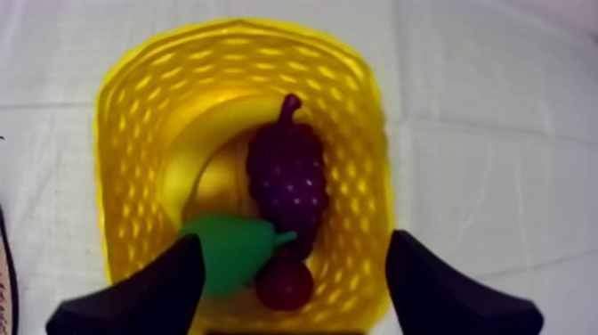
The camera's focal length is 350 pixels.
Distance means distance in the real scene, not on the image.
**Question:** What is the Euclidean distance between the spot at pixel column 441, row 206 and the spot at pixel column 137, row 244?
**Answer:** Around 0.277 m, point to point.

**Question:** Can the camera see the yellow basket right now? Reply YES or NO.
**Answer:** YES

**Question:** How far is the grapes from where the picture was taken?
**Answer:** I'd estimate 0.249 m.

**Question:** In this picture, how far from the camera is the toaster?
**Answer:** I don't see any toaster in this image.

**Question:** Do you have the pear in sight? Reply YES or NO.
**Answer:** YES

